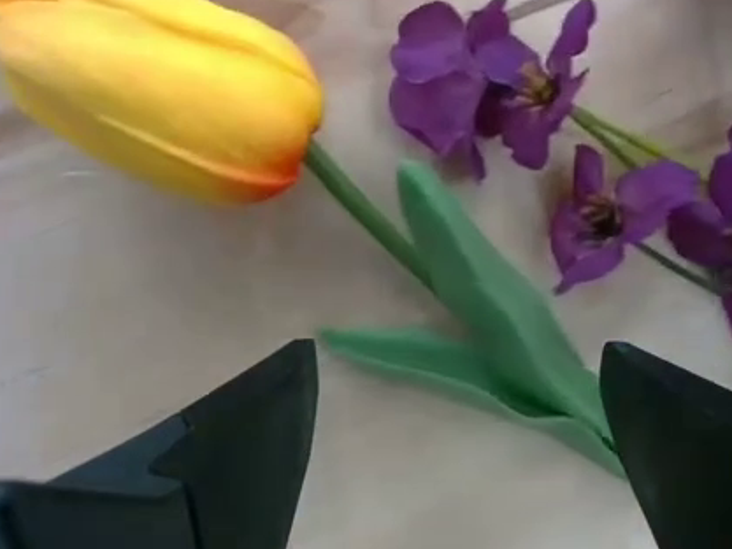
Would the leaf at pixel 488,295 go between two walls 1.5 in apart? yes
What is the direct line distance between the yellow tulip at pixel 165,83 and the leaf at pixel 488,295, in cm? 7.2 cm
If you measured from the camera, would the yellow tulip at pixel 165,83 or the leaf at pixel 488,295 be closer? the yellow tulip
